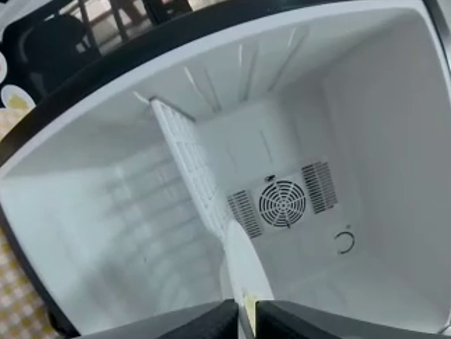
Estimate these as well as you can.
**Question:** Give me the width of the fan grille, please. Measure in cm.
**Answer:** 8.1 cm

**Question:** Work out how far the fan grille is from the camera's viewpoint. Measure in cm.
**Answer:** 34.5 cm

